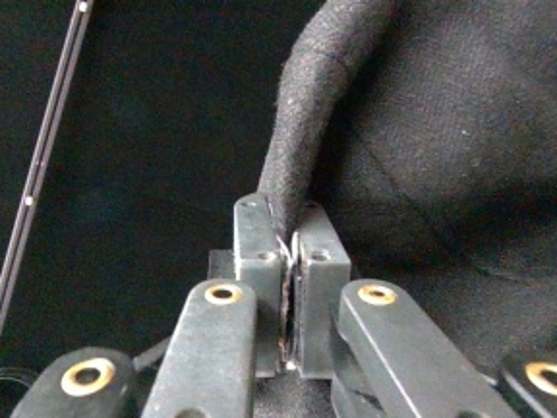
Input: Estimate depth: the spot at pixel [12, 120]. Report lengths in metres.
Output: 1.022m
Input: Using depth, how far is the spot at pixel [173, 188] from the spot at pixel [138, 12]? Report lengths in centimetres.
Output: 50.8cm
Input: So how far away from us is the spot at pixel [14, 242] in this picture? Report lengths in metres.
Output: 1.056m
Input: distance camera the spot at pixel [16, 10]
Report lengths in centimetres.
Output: 96.8cm
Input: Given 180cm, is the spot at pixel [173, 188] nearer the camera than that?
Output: yes
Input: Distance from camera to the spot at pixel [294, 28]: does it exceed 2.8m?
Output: no
